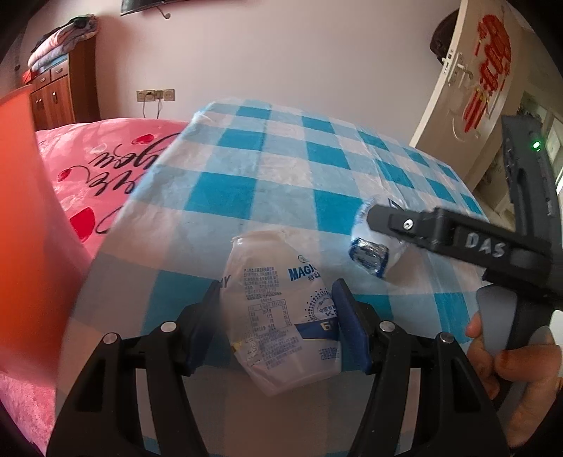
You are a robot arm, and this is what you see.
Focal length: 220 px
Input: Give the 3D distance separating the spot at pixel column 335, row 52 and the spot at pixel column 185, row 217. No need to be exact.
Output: 1.35 meters.
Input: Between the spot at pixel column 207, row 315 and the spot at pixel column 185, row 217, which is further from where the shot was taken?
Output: The spot at pixel column 185, row 217.
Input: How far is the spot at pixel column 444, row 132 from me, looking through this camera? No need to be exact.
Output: 0.84 meters.
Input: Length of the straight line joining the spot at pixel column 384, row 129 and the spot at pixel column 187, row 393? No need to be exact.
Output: 1.62 meters.
